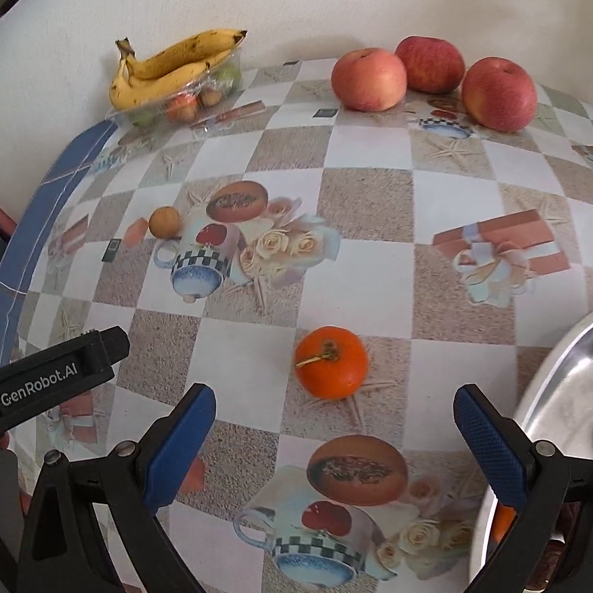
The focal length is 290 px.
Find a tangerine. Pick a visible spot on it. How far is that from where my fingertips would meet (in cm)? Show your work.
Where the fingertips would meet: at (334, 384), depth ≈ 12.9 cm
Tangerine: at (329, 358), depth ≈ 13.4 cm
Ahead = object depth - fingertip depth = 13.4 - 12.9 = 0.5 cm
Right of the fingertips ≈ -0.2 cm
Down from the fingertips ≈ -1.1 cm
Total distance = √(ahead² + right² + down²) = √(0.5² + (-0.2)² + (-1.1)²) = 1.2 cm
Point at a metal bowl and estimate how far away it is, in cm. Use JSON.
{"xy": [558, 401], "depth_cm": 13.4}
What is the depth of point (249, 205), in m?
0.212
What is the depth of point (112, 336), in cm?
13.5
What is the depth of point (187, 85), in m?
0.236
